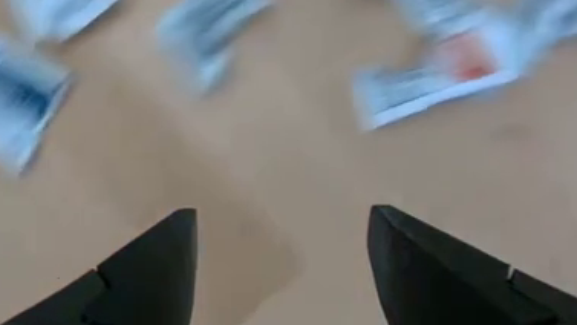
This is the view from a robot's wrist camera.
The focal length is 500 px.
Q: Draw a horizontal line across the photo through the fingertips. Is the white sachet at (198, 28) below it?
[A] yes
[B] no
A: [B]
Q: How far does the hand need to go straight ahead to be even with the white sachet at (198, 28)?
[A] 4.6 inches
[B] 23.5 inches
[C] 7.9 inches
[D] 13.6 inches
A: [A]
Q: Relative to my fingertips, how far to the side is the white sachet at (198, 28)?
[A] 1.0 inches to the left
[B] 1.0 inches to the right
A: [A]
